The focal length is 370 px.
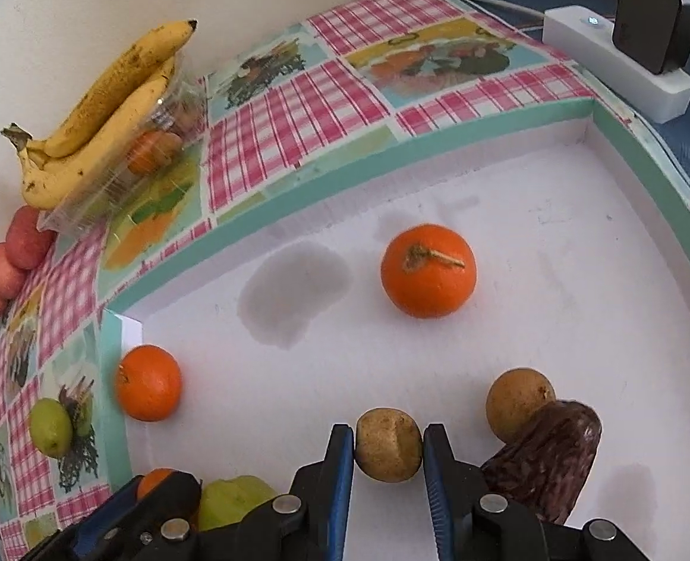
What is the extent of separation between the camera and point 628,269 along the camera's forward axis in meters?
0.12

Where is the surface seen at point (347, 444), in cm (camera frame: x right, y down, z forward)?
(0.0, 4.6, 9.7)

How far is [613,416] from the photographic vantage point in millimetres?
104

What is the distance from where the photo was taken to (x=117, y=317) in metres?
0.19

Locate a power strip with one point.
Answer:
[617, 66]

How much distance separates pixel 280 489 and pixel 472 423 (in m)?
0.09

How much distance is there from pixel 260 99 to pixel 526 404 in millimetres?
291

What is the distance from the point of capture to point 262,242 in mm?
184

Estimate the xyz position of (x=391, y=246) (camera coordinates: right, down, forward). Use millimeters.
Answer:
(17, -13, 136)

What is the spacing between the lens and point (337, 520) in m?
0.07

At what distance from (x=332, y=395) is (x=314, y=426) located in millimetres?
15

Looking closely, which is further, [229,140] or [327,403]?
[229,140]

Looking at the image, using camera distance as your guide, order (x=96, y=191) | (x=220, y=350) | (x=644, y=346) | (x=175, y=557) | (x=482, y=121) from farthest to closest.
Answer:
(x=96, y=191), (x=220, y=350), (x=482, y=121), (x=644, y=346), (x=175, y=557)

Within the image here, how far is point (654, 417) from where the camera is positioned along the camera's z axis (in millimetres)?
97

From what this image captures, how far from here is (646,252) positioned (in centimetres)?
12.3

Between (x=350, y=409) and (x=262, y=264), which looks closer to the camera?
(x=350, y=409)

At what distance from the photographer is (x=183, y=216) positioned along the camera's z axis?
0.23 metres

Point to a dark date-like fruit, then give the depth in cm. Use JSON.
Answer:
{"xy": [546, 468], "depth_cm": 7.7}

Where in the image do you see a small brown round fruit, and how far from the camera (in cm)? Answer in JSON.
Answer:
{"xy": [387, 453], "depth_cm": 10.2}

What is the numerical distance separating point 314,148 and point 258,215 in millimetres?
64
